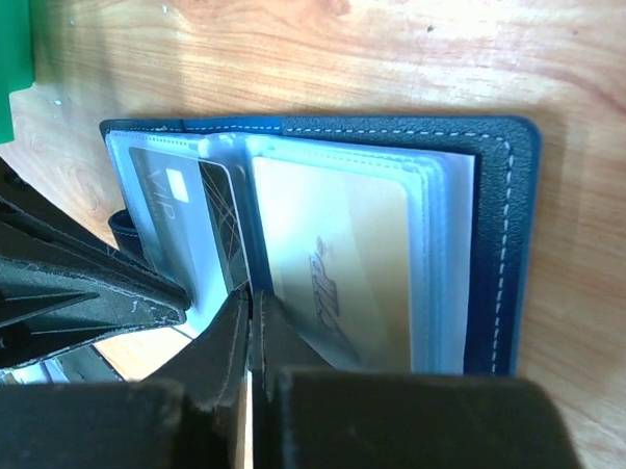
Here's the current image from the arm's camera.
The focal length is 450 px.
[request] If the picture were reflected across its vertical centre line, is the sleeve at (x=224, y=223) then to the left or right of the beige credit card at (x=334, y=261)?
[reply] right
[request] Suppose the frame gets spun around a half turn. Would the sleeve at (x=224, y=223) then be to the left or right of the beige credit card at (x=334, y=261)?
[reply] right
